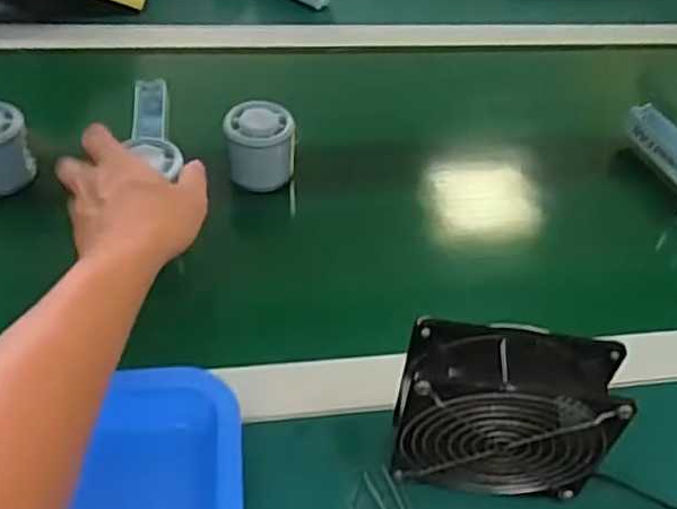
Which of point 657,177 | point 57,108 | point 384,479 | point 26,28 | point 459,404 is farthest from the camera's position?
point 57,108

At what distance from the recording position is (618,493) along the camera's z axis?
1.489ft

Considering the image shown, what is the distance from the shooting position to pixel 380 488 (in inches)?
17.60

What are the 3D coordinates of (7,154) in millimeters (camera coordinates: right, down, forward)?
(-267, -81, 591)

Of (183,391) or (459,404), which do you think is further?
(183,391)

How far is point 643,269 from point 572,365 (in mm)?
341

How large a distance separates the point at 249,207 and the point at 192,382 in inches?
9.62

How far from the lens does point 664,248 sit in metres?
0.67

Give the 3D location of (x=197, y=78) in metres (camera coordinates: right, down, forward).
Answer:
(-0.192, -0.240, 0.984)

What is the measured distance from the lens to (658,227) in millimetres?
674

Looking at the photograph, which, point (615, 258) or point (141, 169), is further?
point (615, 258)

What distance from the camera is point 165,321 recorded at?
0.62 metres

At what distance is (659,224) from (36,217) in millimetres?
569

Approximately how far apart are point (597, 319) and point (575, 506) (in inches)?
12.67

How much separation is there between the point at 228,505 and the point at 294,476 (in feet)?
0.19

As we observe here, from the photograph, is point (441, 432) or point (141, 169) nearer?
point (441, 432)

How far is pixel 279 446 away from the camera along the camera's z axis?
0.47 metres

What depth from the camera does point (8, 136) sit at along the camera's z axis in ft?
1.89

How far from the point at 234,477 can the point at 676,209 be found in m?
0.47

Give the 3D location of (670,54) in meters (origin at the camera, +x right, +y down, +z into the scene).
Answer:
(0.493, -0.296, 1.037)

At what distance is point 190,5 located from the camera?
0.85m

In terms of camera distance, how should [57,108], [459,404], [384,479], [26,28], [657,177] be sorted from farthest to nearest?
[57,108], [26,28], [657,177], [384,479], [459,404]

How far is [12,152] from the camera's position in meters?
0.59
